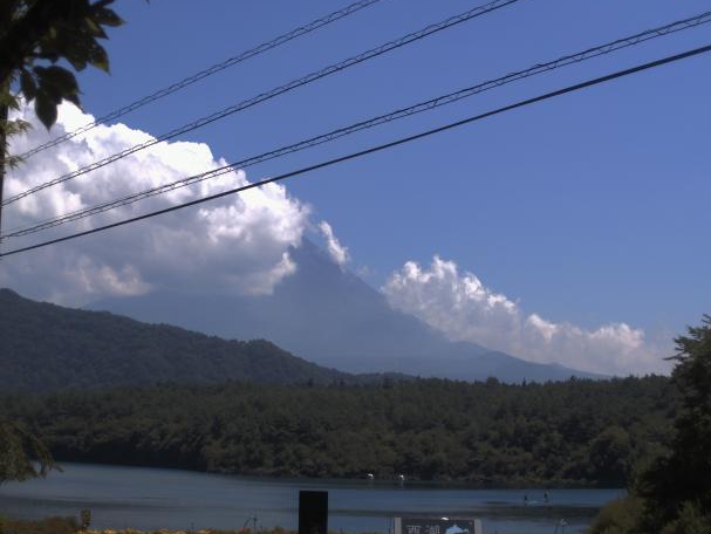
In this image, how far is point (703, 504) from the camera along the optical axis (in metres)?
29.8

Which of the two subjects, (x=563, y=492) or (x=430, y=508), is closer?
(x=430, y=508)

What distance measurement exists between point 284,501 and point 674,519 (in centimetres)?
3066

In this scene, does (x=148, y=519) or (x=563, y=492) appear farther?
(x=563, y=492)

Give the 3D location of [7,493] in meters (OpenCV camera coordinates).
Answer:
(-20.91, 13.62, 63.07)

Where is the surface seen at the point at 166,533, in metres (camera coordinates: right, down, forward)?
(-3.27, 4.62, 18.18)

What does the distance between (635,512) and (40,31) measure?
104ft

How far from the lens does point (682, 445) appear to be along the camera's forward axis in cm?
3216

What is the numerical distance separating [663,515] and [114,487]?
43757 mm

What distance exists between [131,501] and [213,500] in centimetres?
496

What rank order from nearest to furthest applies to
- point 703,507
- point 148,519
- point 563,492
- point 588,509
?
point 703,507 < point 148,519 < point 588,509 < point 563,492

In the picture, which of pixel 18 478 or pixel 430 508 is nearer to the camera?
pixel 18 478

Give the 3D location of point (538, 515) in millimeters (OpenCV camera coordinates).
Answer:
(8647, 11778, 49647)

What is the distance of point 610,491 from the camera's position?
76.4m

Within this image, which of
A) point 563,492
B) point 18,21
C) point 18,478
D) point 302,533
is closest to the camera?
point 18,21

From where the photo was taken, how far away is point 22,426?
70.1ft

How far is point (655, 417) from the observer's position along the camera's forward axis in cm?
7901

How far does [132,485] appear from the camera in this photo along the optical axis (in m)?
69.1

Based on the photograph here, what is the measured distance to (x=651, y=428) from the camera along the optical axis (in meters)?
75.5

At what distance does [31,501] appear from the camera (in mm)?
51097

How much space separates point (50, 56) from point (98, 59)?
0.19 m

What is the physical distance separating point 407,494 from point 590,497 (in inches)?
472

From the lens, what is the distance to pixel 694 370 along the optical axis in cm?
3253
